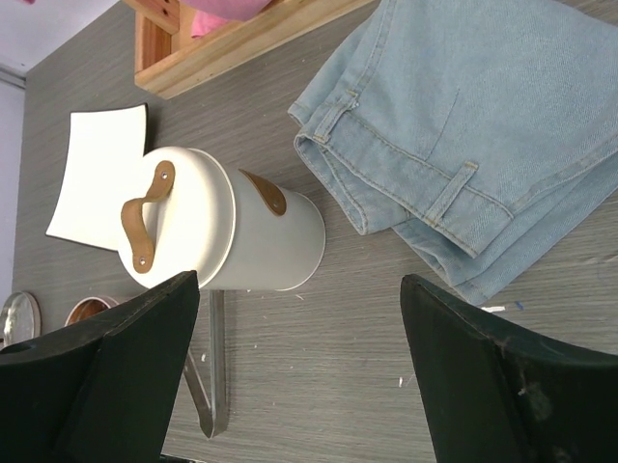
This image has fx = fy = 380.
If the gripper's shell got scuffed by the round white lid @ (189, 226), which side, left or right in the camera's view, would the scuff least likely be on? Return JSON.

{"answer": "right"}

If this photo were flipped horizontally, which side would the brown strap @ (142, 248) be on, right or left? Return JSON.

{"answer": "right"}

